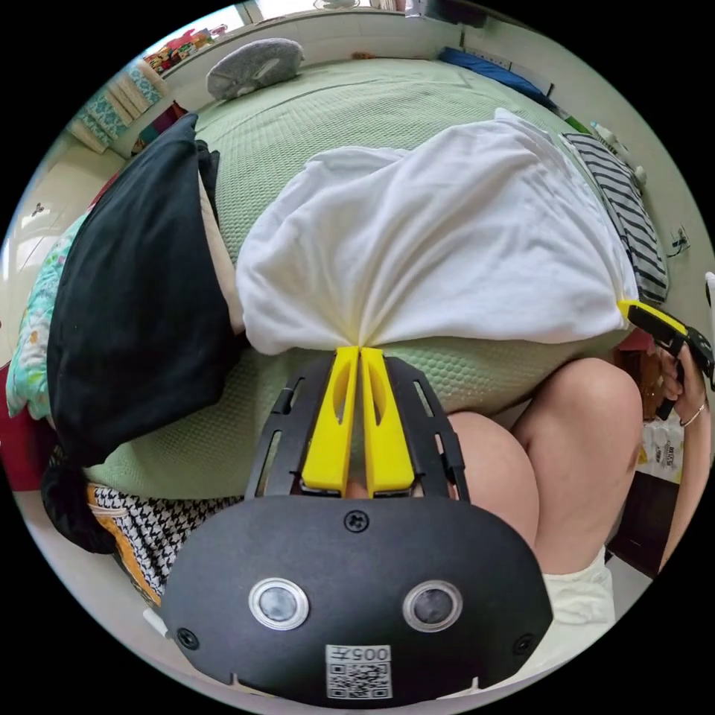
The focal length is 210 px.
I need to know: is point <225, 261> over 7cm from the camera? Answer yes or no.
yes

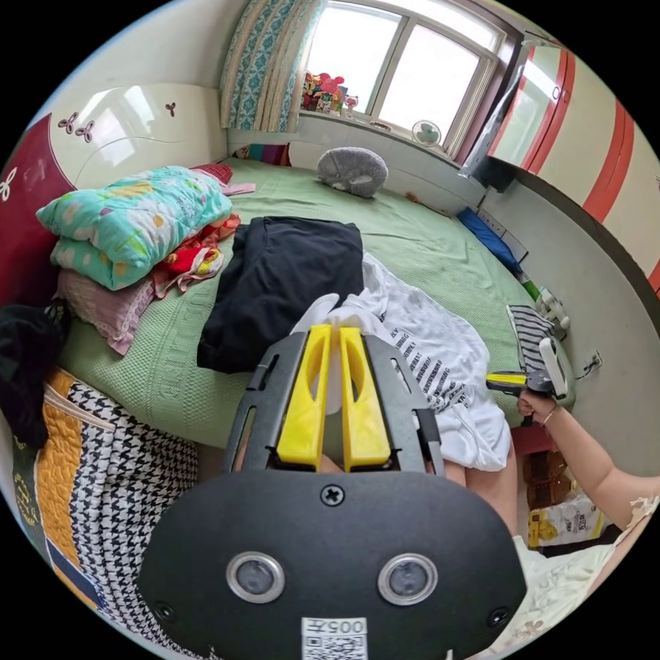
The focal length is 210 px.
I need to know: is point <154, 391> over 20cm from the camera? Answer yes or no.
yes

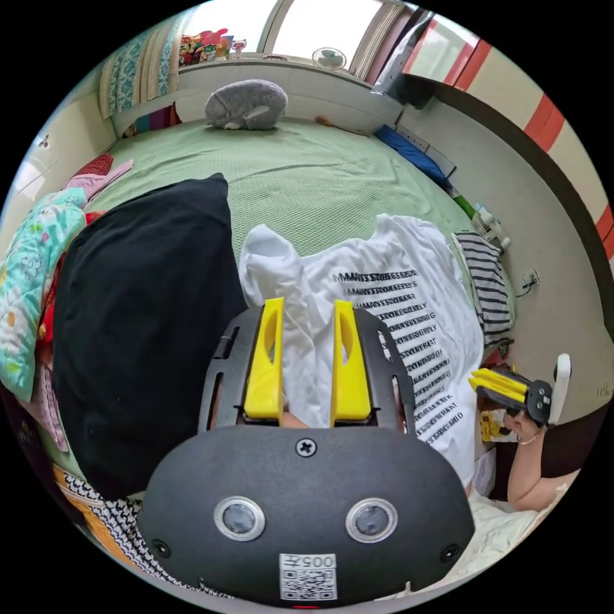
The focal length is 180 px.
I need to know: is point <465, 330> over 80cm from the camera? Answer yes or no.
no

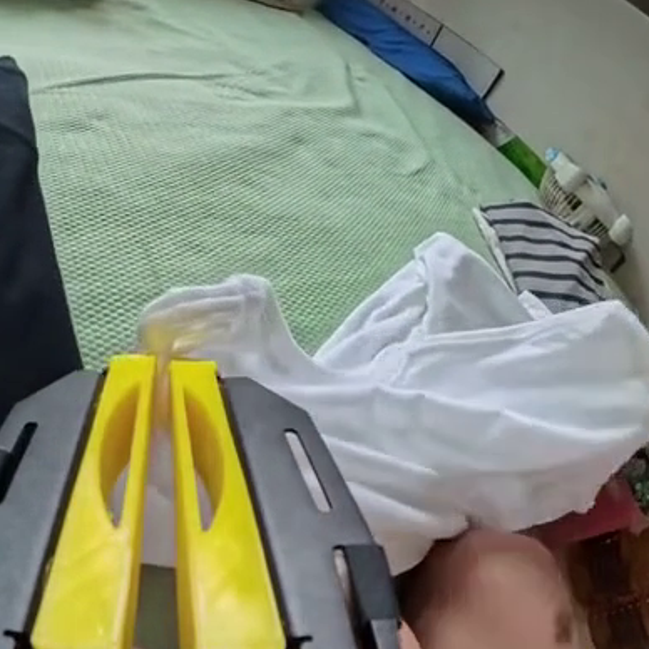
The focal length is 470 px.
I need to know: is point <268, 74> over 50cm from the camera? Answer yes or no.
yes

